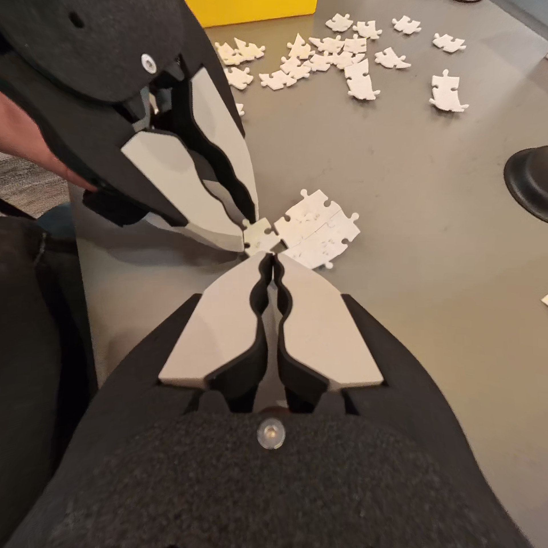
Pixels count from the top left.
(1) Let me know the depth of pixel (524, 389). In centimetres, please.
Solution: 15.2 centimeters
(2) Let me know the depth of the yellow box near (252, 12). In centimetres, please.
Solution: 29.0 centimeters
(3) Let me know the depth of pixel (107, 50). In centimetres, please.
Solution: 8.0 centimeters
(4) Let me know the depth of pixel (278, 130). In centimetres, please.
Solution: 23.4 centimeters
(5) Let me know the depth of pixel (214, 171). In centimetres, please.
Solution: 16.3 centimeters
